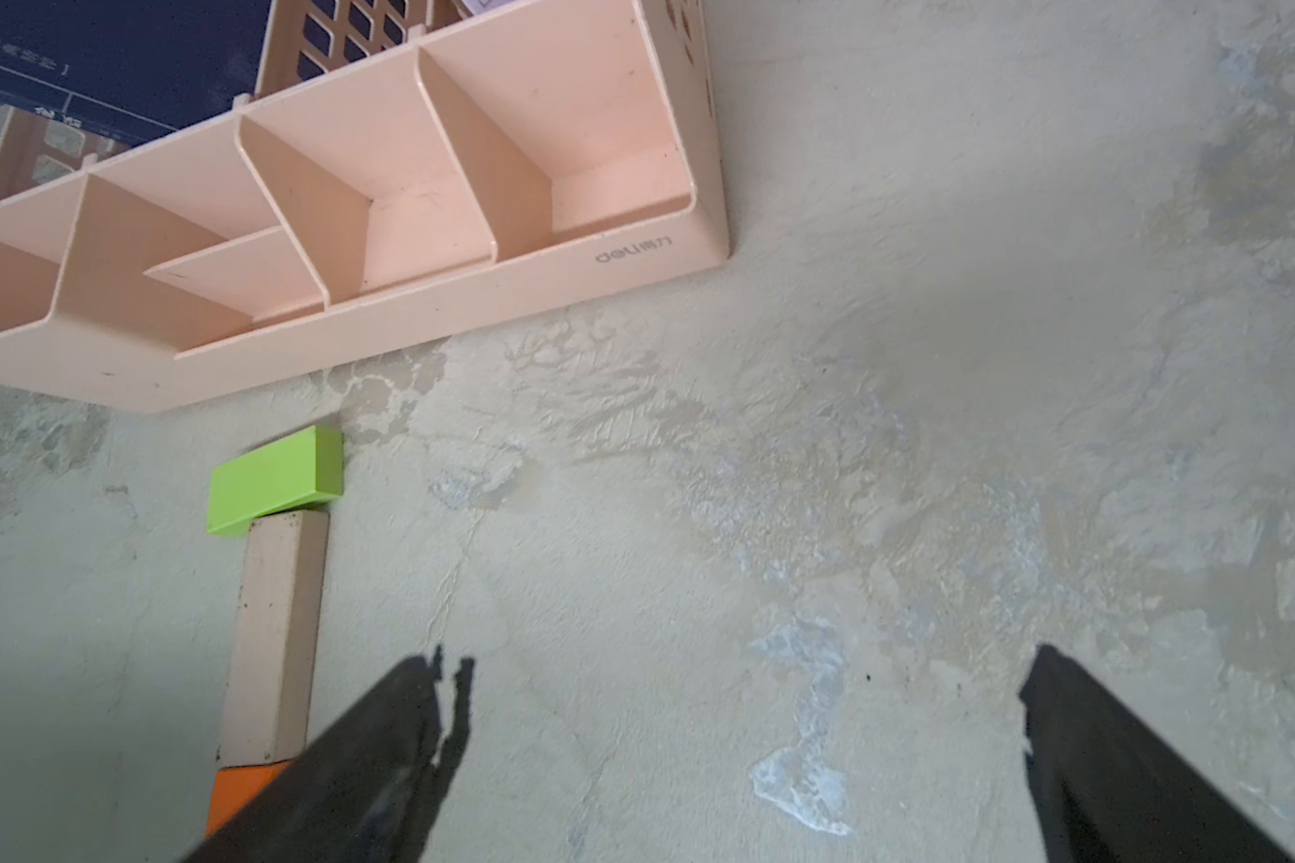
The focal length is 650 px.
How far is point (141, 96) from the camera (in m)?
0.283
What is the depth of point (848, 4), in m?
0.301
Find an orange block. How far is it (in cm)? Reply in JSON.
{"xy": [235, 782], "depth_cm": 25.3}
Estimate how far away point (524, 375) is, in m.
0.289
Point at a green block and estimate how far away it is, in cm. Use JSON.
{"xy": [286, 475], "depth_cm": 29.1}
